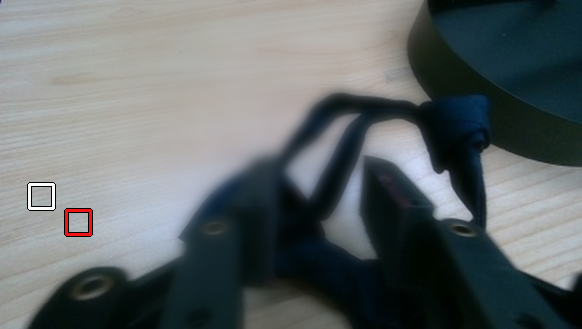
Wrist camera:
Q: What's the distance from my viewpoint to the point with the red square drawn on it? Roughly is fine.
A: approximately 12 cm
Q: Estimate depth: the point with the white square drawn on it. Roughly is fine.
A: approximately 13 cm
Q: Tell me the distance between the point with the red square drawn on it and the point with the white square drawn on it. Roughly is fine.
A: approximately 2 cm
